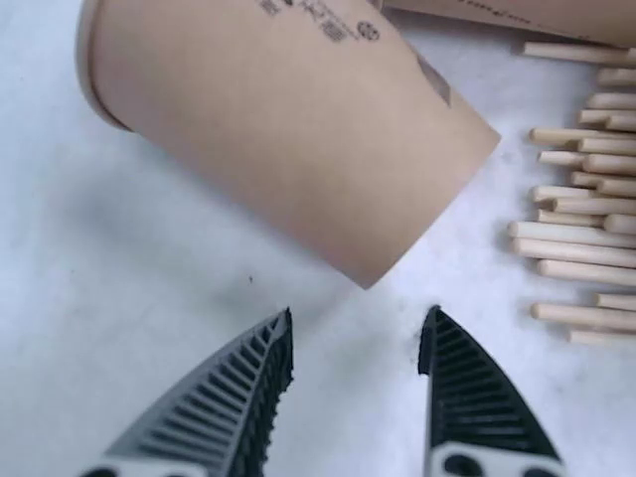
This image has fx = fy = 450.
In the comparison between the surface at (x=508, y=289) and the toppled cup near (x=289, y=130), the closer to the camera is the toppled cup near (x=289, y=130).
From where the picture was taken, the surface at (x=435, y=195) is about 3.8 in away.
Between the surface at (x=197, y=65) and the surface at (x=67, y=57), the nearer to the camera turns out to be the surface at (x=197, y=65).
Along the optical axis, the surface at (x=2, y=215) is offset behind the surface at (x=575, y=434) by 1.3 in.
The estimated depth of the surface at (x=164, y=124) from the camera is 4.4 in.
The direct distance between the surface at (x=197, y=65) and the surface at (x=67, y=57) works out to 4.3 in.
